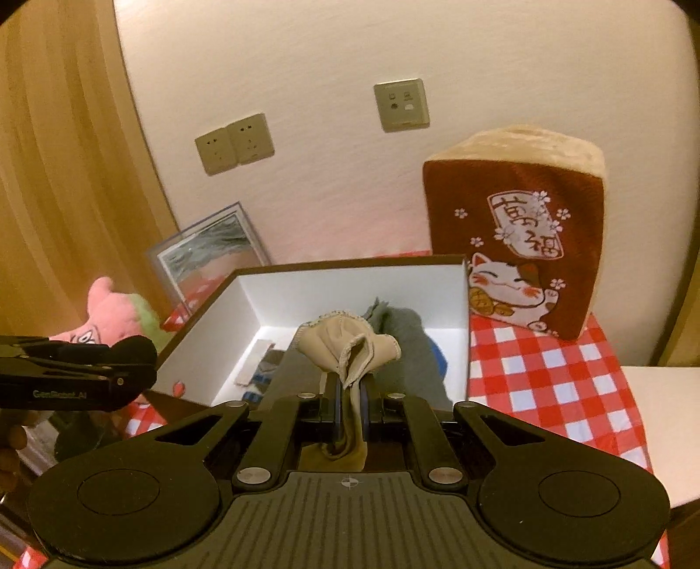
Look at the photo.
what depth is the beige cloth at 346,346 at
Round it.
approx. 6 inches

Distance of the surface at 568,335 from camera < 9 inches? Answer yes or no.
no

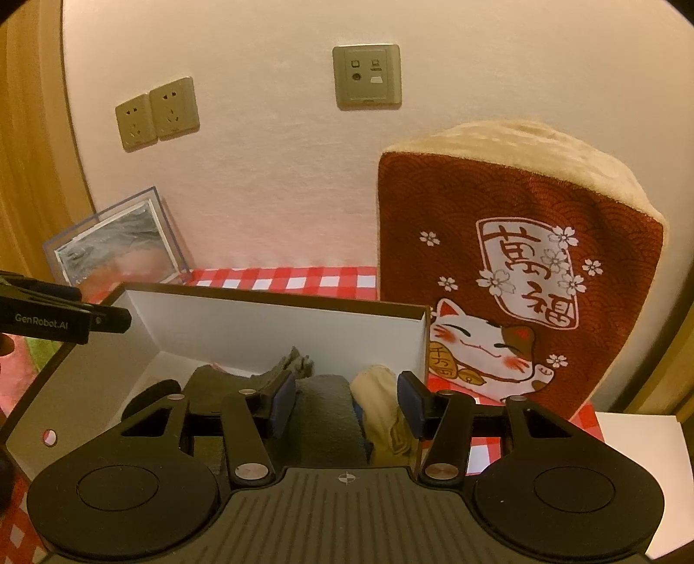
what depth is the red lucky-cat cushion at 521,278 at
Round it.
approx. 8 inches

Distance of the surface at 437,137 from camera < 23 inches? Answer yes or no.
yes

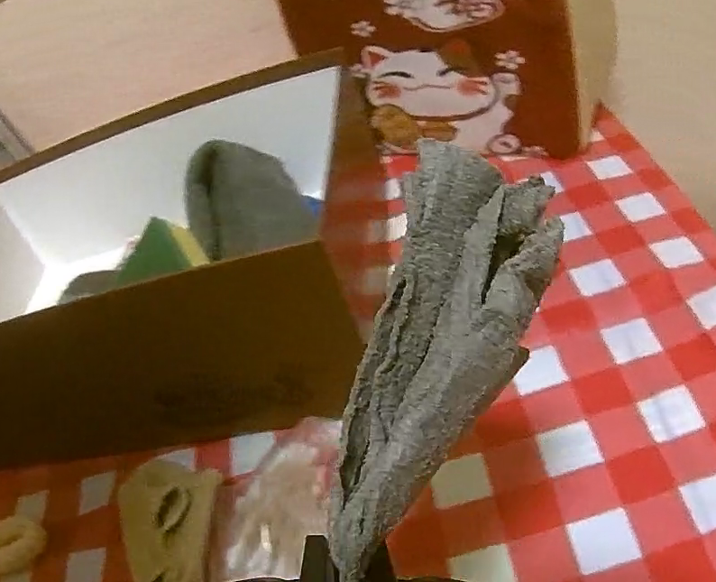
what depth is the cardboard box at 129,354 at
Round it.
approx. 13 inches

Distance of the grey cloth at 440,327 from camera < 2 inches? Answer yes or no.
no

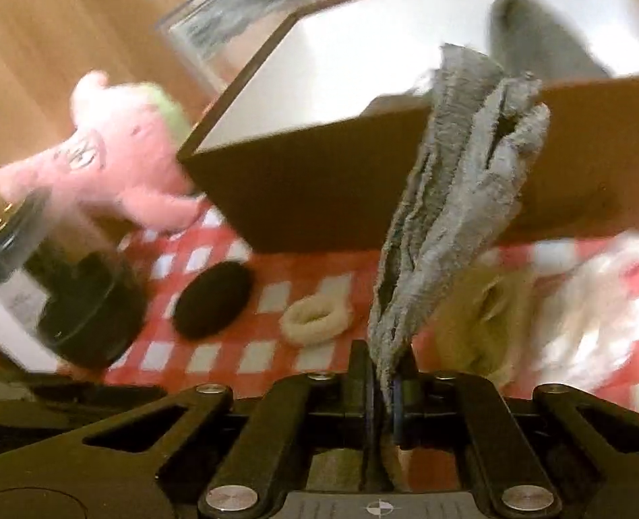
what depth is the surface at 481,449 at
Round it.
approx. 3 inches

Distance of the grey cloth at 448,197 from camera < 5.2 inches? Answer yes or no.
yes

